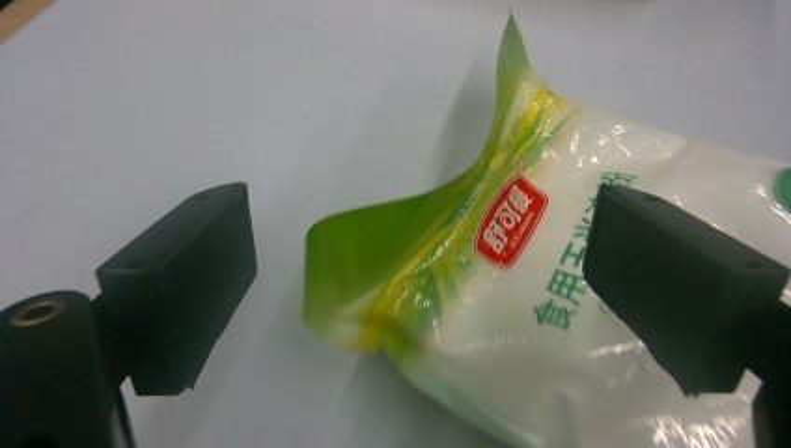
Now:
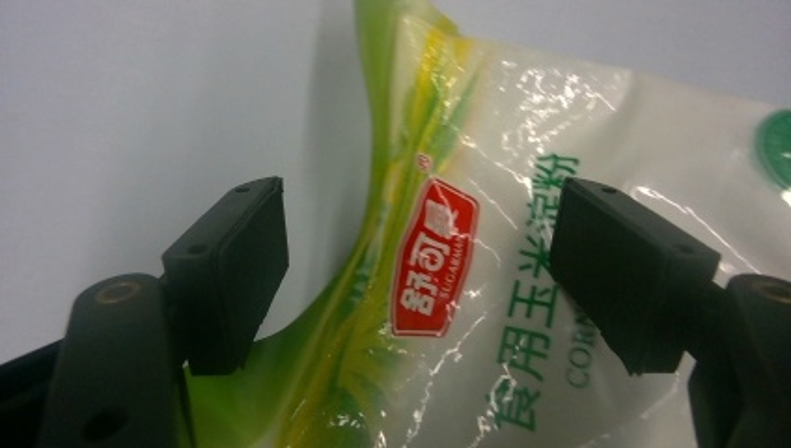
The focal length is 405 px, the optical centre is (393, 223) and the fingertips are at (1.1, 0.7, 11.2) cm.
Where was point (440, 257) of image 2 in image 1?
[513, 222]
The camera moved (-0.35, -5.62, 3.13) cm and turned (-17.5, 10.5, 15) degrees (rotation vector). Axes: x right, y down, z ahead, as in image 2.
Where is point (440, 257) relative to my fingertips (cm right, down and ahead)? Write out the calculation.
In image 1: (513, 222)
Lens distortion: small
Without the rotation = (513, 222) rotated by (17.5, -10.5, -15) degrees = (420, 75)
Disparity in y = 75 − 257 = -182 px
Pixels from centre = 75 − 223 = -148 px
Depth = (focal length × move down − pixels from centre × move ahead) ÷ disparity = (405 × (-5.62) − (-148) × 3.13) ÷ (-182) = (-2276.1 − (-463.24)) ÷ (-182) = -1812.86 ÷ (-182) = 10.0 cm
Right of the camera = (x − centre x) × depth ÷ focal length = (440 − 393) × 10.0 ÷ 405 = 1.2 cm
Down from the camera = (y − centre y) × depth ÷ focal length = (257 − 223) × 10.0 ÷ 405 = 0.8 cm
From the fingertips = (right, down, depth) − fingertips = (1.2, 0.8, 10.0) − (1.1, 0.7, 11.2) = (0.1, 0.1, -1.2) cm
Between the fingers? yes
